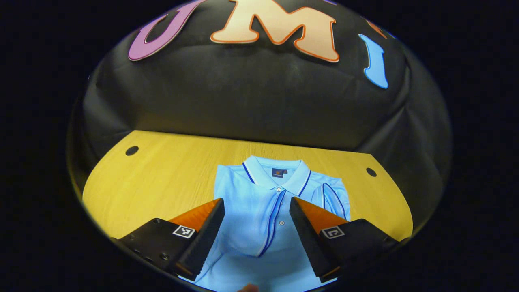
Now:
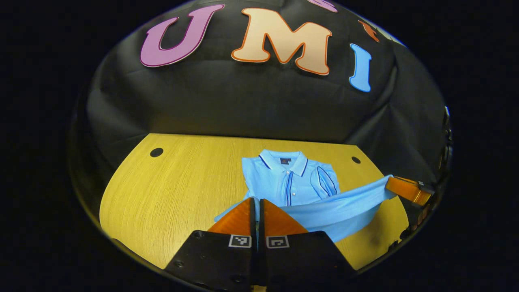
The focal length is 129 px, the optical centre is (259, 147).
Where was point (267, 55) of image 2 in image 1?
[256, 35]
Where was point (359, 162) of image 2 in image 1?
[375, 175]
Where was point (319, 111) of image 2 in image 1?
[328, 108]
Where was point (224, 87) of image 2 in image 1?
[204, 75]
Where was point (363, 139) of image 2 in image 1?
[377, 147]
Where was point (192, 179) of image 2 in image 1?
[154, 186]
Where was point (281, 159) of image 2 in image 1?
[274, 169]
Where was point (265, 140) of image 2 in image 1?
[257, 143]
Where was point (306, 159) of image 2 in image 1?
[308, 172]
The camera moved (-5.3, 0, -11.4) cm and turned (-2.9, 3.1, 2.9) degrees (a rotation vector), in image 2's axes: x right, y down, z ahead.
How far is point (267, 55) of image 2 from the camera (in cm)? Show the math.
In image 1: (256, 35)
Lens distortion: too large to triangulate
Depth by eye: about 29.4 cm
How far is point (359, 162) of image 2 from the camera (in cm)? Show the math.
In image 1: (375, 175)
Lens distortion: too large to triangulate
Depth by eye: about 45.7 cm
